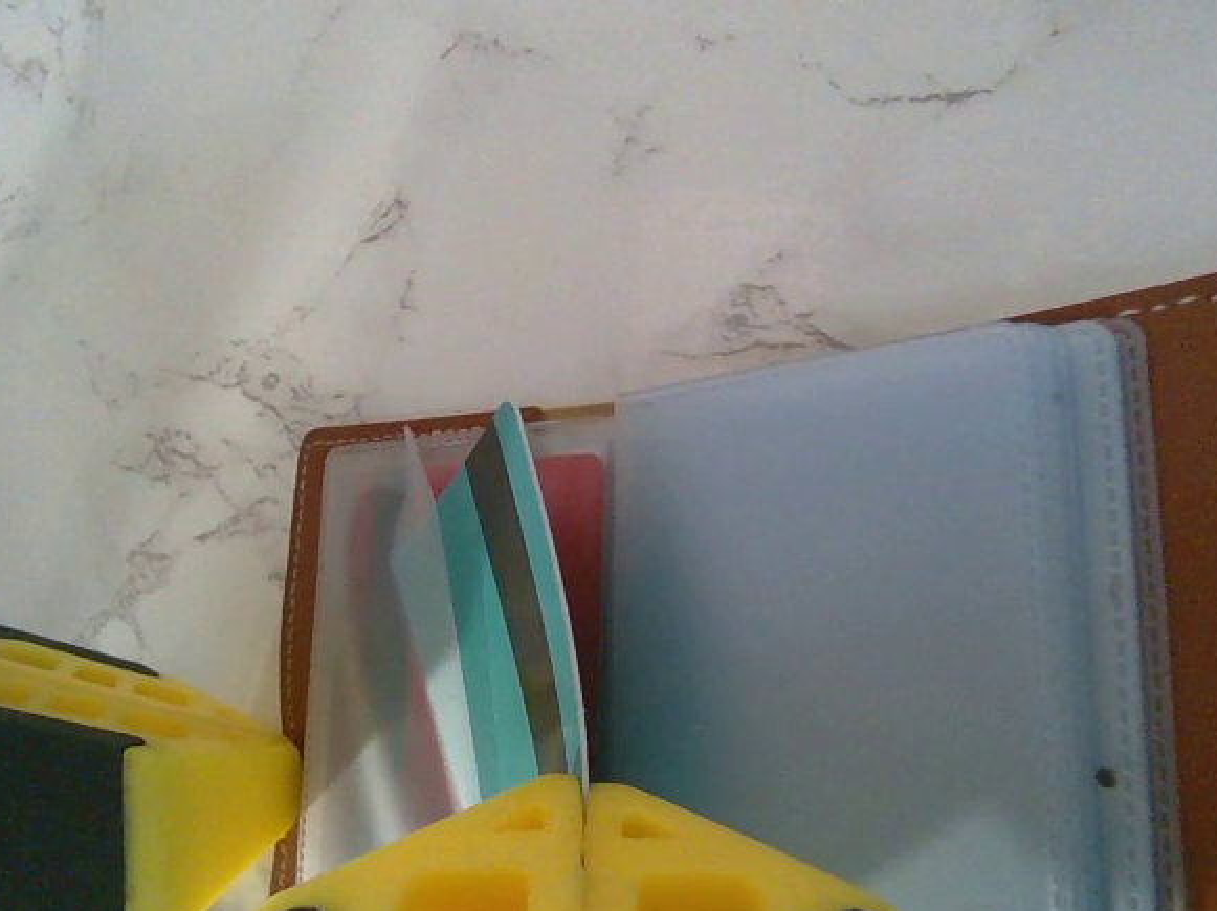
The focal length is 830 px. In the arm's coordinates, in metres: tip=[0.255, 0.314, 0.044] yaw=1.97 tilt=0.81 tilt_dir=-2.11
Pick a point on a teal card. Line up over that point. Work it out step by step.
Teal card: at (518, 608)
Going straight down, the gripper lands at: (672, 800)
Gap right in the picture ≈ -0.011 m
Gap up in the picture ≈ 0.025 m
Picture right, in the arm's axes = (cos(yaw), sin(yaw)) = (cos(1.97), sin(1.97)) = (-0.389, 0.921)
Picture up, in the arm's axes = (-sin(yaw), cos(yaw)) = (-0.921, -0.389)
Move = gap right × picture right + gap up × picture up = -0.011 × (-0.389, 0.921) + 0.025 × (-0.921, -0.389) = (-0.019, -0.020) m
Goal = tip + move = (0.255, 0.314) + (-0.019, -0.020) = (0.236, 0.294) m
Length of the move = √((-0.019)² + (-0.020)²) = 0.028 m
Lined up to begin with (within 0.02 m)? 0.028 ≥ 0.02, so no
